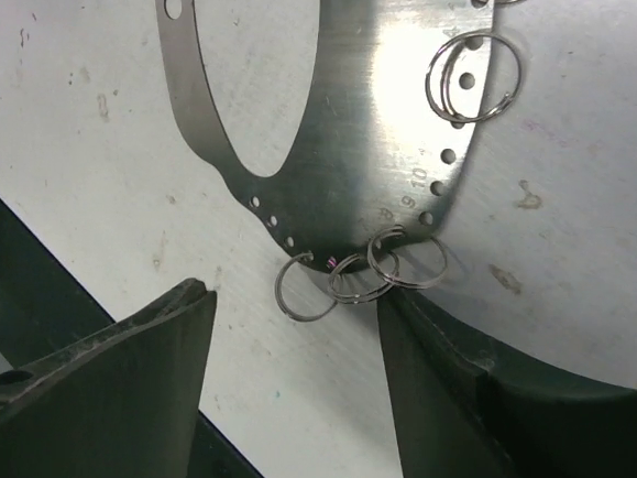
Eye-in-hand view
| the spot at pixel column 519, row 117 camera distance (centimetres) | 12 |
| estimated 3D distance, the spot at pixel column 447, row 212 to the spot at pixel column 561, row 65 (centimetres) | 5 |
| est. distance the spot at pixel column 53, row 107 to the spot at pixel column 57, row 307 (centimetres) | 13 |
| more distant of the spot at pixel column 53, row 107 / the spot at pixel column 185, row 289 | spot at pixel column 53, row 107 |
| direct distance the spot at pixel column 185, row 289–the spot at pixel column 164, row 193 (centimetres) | 8 |
